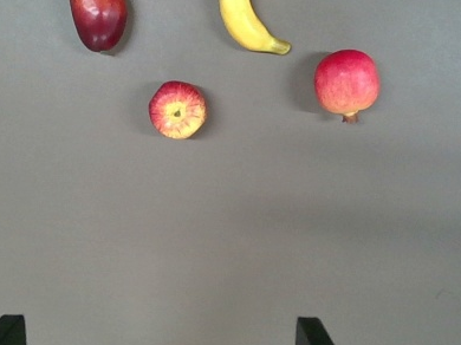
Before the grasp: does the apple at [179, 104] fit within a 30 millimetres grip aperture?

no

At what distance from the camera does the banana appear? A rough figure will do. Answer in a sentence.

The banana sits about 556 millimetres away.

